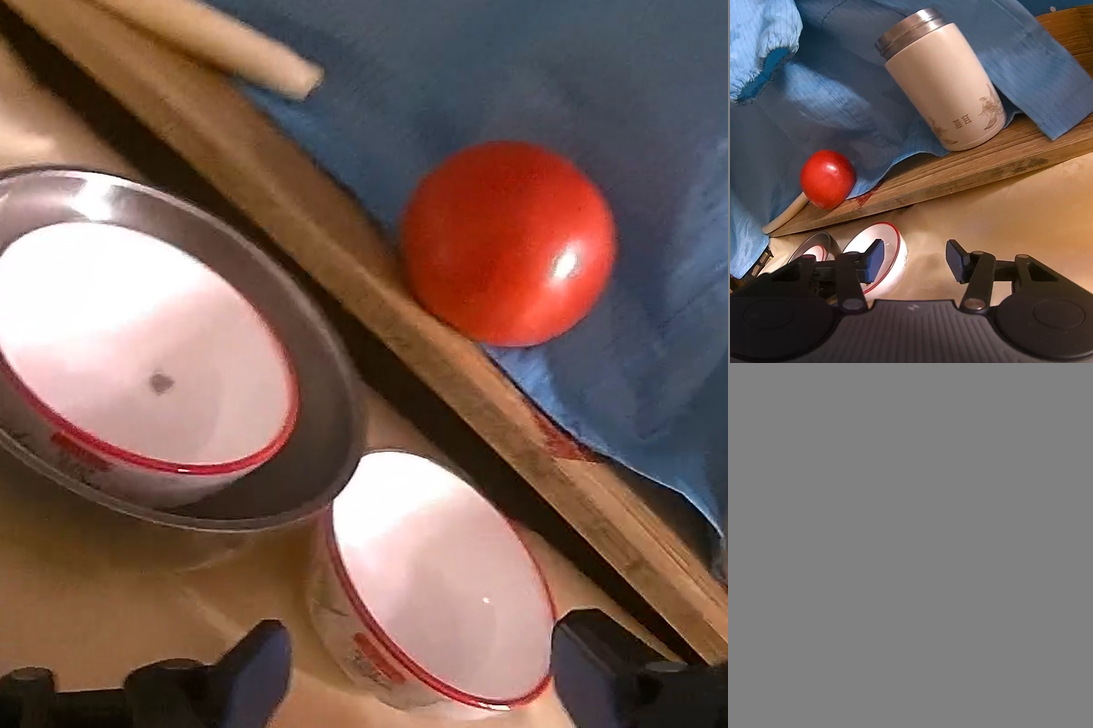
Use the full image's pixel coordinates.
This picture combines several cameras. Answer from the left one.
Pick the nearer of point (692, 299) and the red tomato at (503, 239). the red tomato at (503, 239)
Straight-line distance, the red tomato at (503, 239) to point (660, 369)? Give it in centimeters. 10.3 cm
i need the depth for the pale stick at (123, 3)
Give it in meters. 0.238 m
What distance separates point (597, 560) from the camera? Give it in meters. 0.233 m
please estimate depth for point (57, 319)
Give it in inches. 6.6 in
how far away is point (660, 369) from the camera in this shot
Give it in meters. 0.254 m
